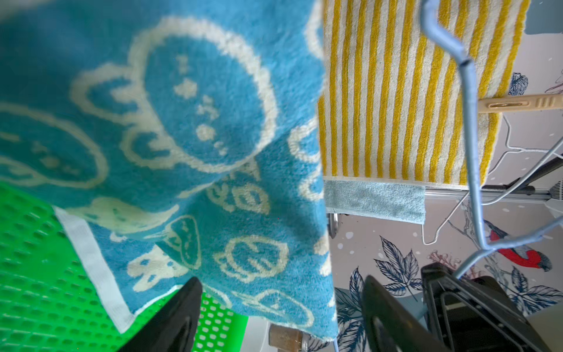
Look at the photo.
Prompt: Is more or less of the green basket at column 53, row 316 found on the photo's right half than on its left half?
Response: less

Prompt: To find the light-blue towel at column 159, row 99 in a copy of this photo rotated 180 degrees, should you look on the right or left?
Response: right

